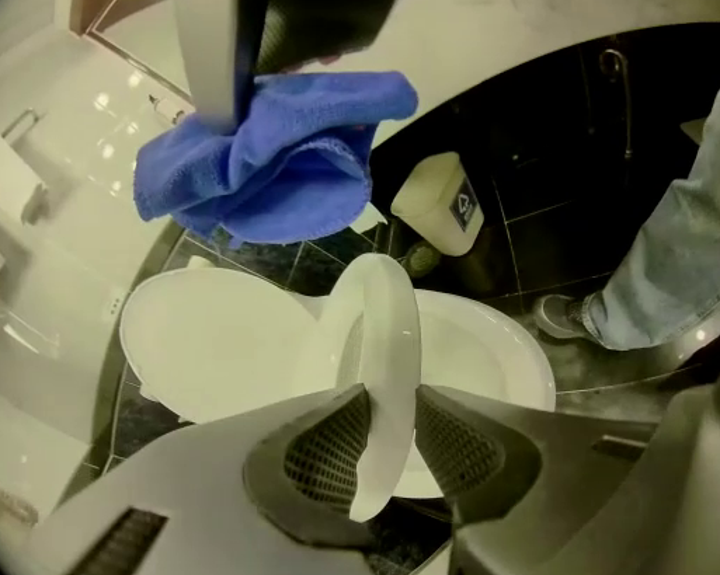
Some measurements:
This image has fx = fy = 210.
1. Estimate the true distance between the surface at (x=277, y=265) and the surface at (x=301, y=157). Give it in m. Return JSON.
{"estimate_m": 0.752}
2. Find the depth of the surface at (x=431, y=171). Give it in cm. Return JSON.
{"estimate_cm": 62.8}
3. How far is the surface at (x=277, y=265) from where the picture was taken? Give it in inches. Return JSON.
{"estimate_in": 31.6}
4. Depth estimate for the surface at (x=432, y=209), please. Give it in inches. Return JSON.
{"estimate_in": 23.2}
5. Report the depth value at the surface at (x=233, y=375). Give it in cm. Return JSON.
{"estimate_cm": 42.9}
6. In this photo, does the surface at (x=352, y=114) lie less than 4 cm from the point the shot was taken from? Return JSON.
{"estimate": false}
